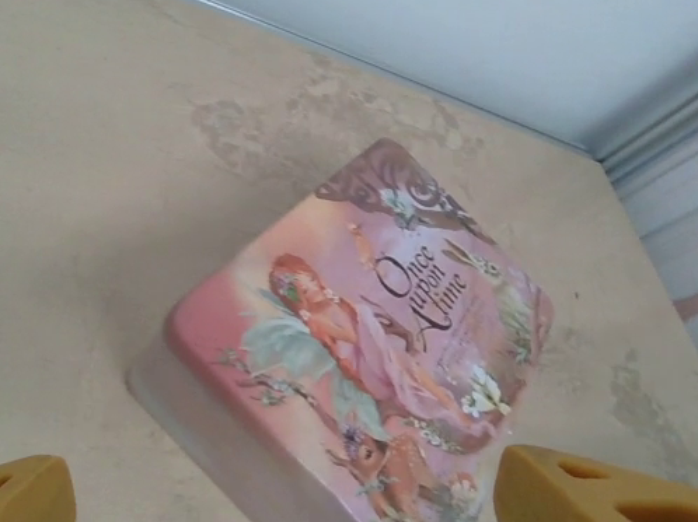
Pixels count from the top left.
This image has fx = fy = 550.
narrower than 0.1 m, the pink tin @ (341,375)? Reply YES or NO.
NO
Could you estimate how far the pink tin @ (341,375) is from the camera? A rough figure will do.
11 in
